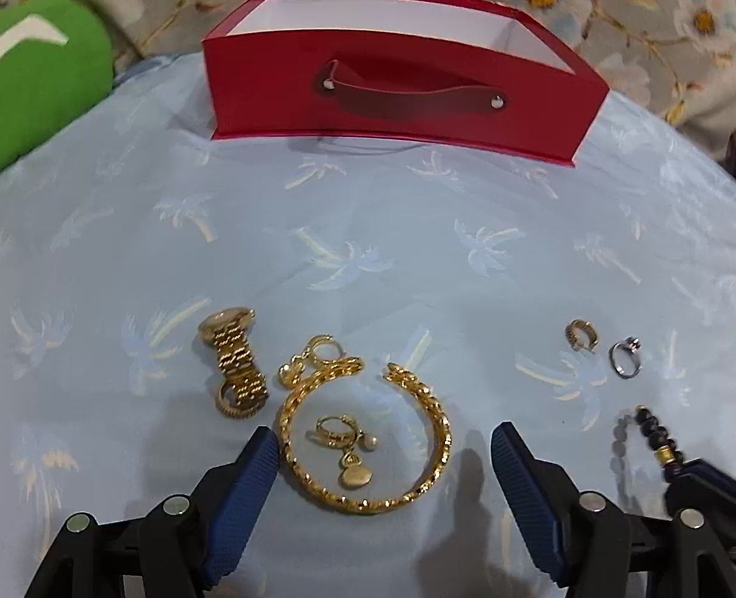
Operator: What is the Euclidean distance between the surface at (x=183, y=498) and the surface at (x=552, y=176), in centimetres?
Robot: Roughly 32.9cm
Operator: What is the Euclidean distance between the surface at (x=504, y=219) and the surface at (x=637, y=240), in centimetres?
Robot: Roughly 12.6cm
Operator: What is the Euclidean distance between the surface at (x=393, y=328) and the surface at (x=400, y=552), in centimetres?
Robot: Roughly 9.1cm
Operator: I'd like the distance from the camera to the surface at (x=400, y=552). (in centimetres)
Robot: Roughly 9.9cm
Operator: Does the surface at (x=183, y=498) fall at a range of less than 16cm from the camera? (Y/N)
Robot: Y
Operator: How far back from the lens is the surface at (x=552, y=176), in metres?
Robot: Roughly 0.282m
